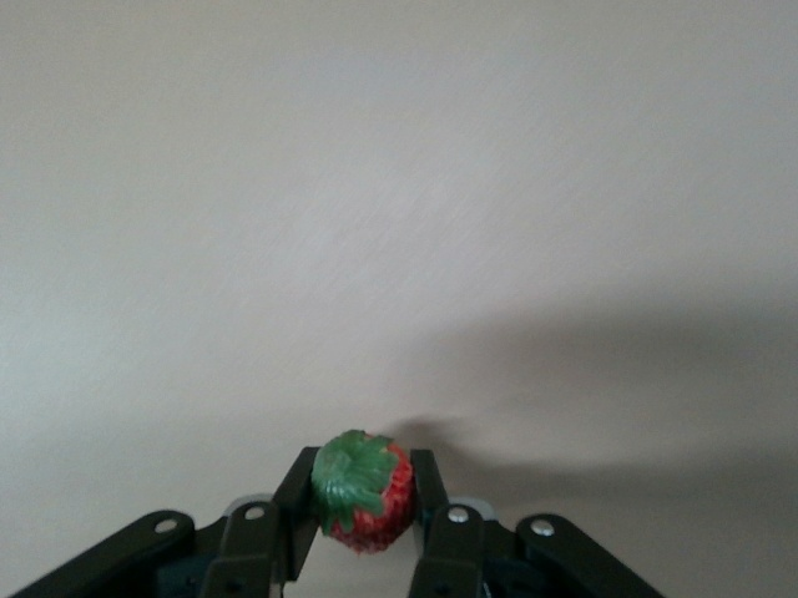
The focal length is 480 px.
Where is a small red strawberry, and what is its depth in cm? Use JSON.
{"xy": [365, 500], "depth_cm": 13.1}
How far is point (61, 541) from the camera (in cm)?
20.9
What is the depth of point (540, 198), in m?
0.15
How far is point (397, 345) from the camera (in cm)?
16.5
